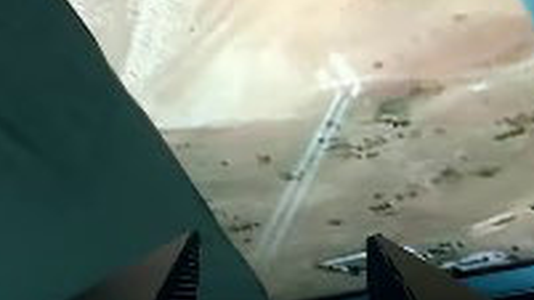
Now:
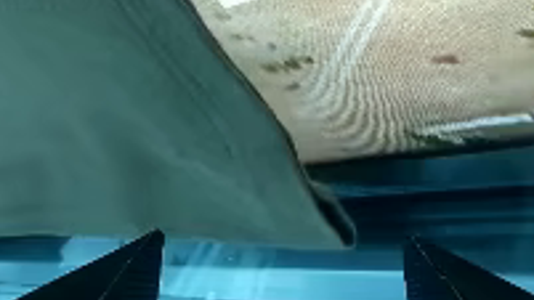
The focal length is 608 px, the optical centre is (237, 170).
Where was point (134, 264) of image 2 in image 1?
on the gripper
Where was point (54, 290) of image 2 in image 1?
on the gripper
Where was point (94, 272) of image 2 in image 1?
on the gripper
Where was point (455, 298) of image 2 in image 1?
on the gripper
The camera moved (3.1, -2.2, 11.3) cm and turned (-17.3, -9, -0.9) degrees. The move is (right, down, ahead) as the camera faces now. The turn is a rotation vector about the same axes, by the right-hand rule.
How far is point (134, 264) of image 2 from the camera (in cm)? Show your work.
Same point in image 1: it moves with the camera, so can't triangulate
Estimated depth ≈ 14.9 cm
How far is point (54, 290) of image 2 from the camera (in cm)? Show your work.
Same point in image 1: it moves with the camera, so can't triangulate
Estimated depth ≈ 13.0 cm
